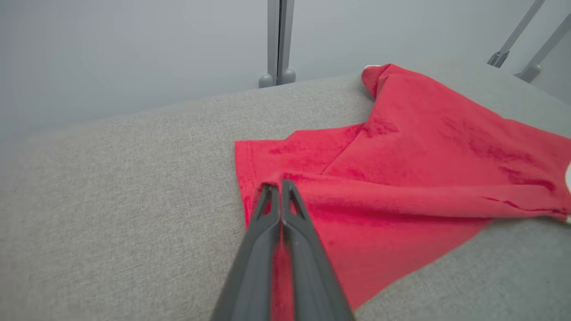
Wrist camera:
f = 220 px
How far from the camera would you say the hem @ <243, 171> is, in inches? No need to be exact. Its depth is about 8 in.
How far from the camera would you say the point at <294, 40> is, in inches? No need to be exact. Its depth is about 22 in.
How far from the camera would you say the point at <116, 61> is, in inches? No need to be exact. Its depth is about 17 in.
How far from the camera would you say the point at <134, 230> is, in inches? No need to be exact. Its depth is about 7 in.
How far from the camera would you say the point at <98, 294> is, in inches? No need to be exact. Its depth is about 5 in.
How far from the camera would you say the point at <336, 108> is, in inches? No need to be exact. Its depth is about 11 in.
